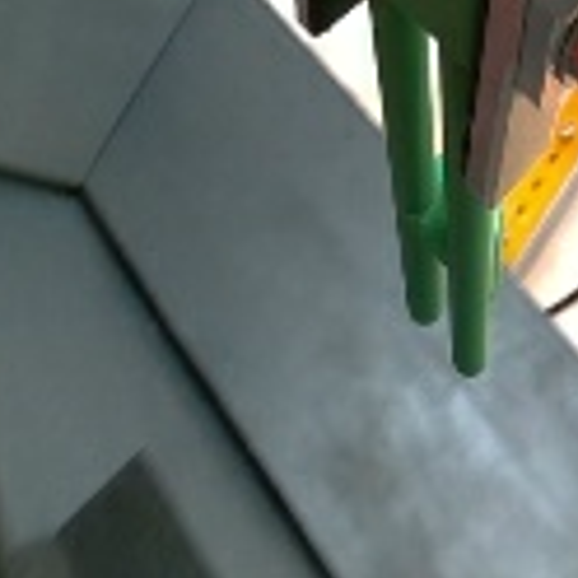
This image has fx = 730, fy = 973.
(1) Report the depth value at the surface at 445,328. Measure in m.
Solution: 0.470
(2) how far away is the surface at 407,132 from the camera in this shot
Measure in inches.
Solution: 6.6
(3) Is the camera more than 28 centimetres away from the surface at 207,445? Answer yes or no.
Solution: Yes.
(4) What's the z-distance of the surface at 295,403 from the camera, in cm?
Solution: 44.4
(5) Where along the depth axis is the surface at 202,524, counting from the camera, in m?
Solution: 0.375
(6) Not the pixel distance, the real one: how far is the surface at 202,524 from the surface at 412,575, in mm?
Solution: 116
